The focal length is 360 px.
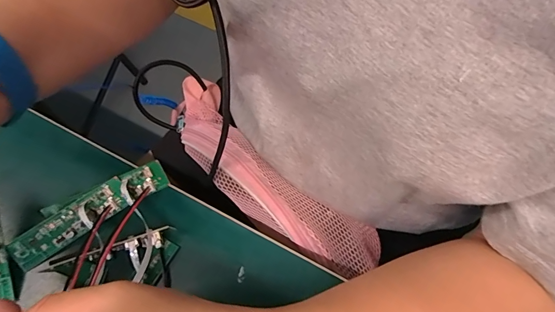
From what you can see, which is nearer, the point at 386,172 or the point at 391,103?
the point at 391,103

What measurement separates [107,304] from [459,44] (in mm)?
186

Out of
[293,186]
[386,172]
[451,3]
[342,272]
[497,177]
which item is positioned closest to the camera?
[451,3]

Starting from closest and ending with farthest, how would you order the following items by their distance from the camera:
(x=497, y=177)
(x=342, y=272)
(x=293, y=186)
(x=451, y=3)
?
1. (x=451, y=3)
2. (x=497, y=177)
3. (x=342, y=272)
4. (x=293, y=186)

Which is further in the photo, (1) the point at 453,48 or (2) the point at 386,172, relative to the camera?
(2) the point at 386,172

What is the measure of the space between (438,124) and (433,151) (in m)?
0.02

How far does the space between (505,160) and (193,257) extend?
202 mm

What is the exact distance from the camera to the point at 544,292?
0.19m

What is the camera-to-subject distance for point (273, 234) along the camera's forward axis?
31.7 centimetres

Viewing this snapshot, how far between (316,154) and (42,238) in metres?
0.20

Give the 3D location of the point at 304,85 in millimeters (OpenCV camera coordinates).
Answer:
(18, -46, 231)

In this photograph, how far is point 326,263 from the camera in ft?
0.98

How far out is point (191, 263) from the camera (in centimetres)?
25.2

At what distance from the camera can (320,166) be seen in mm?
294

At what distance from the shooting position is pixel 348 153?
24.8 centimetres

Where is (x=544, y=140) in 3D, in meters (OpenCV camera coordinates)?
(0.120, -0.007, 0.153)

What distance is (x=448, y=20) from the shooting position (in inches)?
6.25

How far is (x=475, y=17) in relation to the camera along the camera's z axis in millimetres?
153

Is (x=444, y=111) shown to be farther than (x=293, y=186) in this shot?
No

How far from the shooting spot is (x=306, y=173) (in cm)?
31.3

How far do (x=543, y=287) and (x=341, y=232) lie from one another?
6.31 inches

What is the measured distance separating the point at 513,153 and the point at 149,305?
0.18 metres

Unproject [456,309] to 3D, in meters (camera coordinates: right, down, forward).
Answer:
(0.098, 0.084, 0.189)
